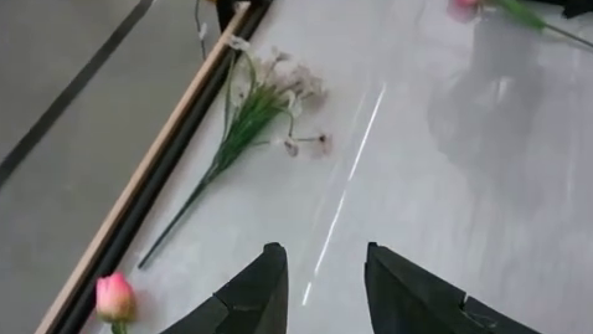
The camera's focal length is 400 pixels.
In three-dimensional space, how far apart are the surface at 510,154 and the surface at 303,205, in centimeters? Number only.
24.6
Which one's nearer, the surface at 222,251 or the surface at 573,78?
surface at 222,251
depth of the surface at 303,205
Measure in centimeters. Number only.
43.9
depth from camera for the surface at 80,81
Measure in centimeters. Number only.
176.7
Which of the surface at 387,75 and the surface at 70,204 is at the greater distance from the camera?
surface at 70,204
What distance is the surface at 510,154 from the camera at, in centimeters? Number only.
46.3
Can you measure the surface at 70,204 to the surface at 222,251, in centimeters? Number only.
127.1
